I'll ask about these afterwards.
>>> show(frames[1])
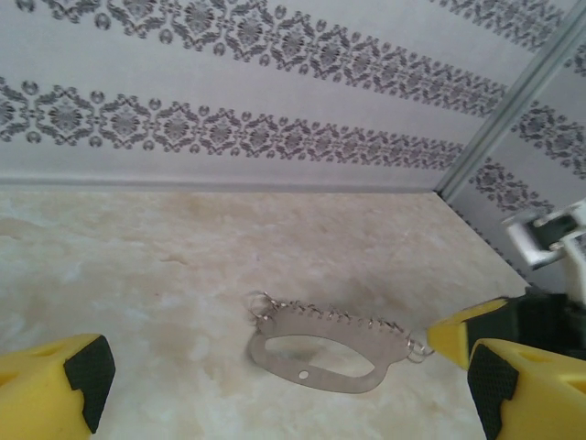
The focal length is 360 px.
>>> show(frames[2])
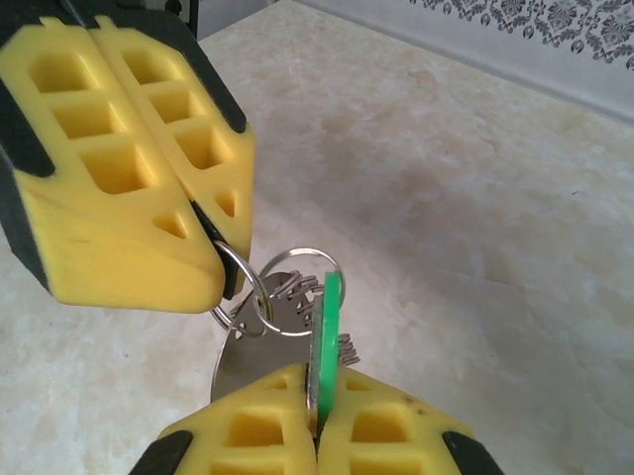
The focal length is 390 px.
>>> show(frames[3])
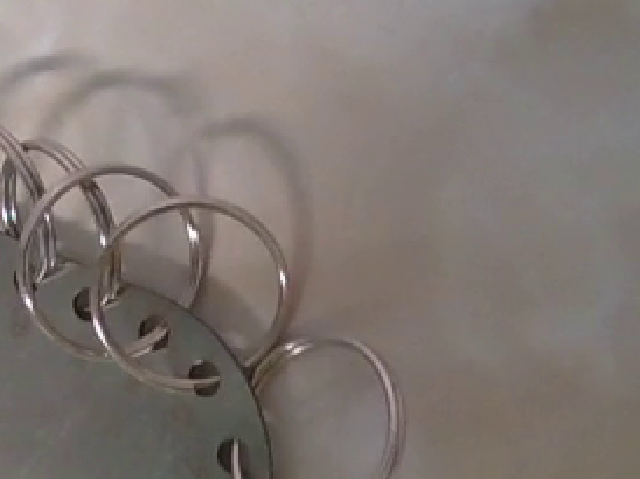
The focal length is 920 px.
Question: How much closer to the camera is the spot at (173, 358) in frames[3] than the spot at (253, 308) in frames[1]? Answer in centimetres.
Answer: 26.6 centimetres.

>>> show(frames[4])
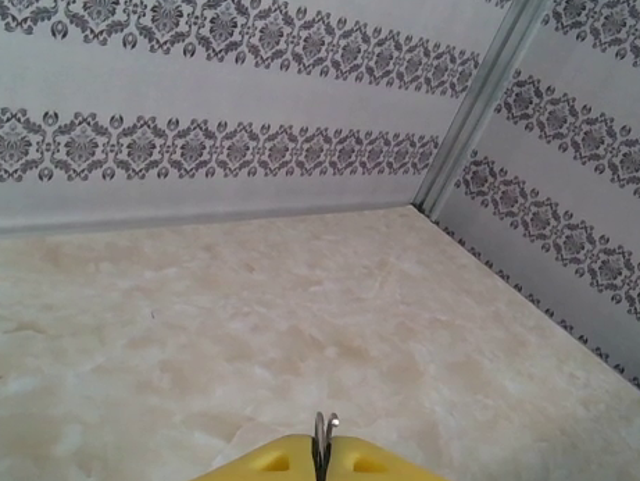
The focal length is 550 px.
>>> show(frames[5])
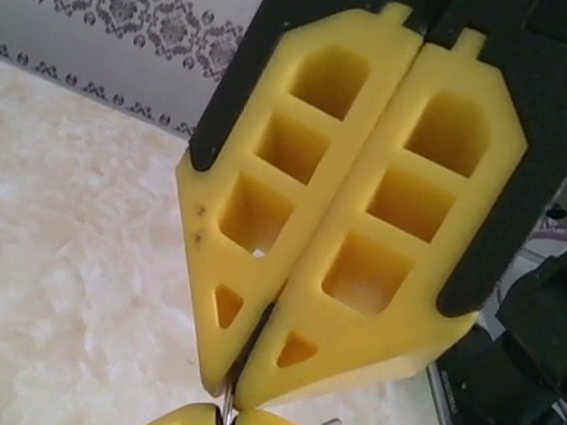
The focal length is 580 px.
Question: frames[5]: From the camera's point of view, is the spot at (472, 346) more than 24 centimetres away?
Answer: Yes.

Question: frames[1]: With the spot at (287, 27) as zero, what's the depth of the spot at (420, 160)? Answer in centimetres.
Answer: 31.4 centimetres.

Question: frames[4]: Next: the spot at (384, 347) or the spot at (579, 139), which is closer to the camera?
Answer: The spot at (384, 347).

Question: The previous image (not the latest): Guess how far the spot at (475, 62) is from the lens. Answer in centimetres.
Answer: 81.7 centimetres.

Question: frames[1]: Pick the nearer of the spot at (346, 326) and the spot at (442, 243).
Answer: The spot at (346, 326).

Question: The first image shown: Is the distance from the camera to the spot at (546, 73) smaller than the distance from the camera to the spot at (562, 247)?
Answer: No.

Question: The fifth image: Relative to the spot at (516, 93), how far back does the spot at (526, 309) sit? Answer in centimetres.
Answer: 35.3 centimetres.

